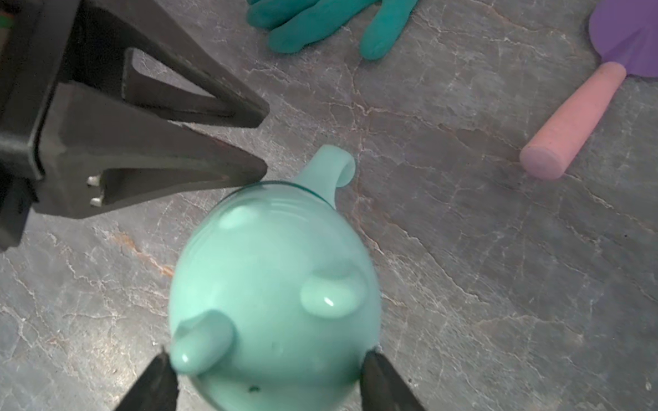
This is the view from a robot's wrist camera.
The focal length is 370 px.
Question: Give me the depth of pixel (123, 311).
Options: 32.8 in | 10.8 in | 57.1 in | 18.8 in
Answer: 10.8 in

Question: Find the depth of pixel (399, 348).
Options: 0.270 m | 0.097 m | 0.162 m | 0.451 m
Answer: 0.270 m

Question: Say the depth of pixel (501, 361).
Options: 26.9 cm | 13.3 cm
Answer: 26.9 cm

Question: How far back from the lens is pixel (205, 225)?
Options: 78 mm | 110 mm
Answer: 110 mm

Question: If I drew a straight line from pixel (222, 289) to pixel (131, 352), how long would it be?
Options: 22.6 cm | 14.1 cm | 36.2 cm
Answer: 22.6 cm

